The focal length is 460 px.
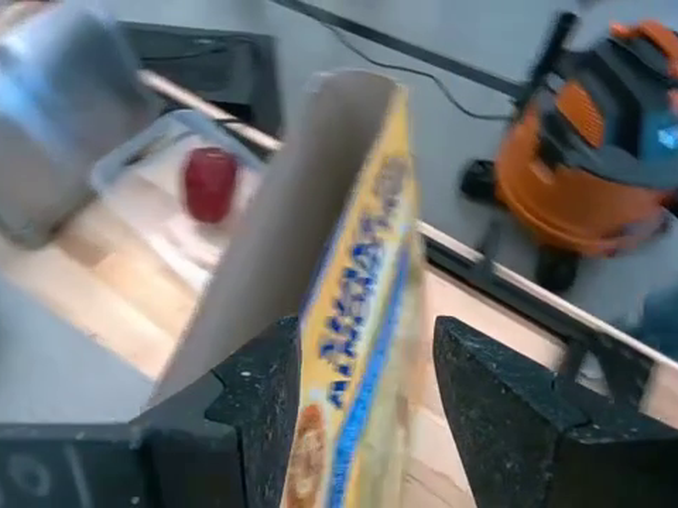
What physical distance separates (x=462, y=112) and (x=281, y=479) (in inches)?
71.50

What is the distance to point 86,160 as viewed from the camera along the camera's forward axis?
0.53m

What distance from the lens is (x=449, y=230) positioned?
58.95 inches

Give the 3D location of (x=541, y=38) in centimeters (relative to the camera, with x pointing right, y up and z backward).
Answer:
(87.3, 92.9, -199.0)

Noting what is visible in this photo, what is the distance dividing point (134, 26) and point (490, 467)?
1321 mm

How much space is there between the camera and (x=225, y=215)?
526 mm

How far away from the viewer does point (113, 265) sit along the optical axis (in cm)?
51.6

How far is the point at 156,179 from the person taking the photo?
57.5 centimetres

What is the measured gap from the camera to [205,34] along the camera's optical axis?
1.10m

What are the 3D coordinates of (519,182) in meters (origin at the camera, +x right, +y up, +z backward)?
(0.517, 0.205, -1.331)

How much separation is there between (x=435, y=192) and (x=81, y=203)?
1210 millimetres

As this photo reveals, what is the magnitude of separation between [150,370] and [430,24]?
204.8cm

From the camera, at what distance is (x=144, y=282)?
50.6cm

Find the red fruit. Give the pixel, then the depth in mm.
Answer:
[209, 185], 485 mm

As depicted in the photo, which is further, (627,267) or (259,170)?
(627,267)

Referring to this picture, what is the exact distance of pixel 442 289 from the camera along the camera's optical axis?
1.622ft

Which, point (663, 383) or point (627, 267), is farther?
point (627, 267)

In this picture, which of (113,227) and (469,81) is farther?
(469,81)
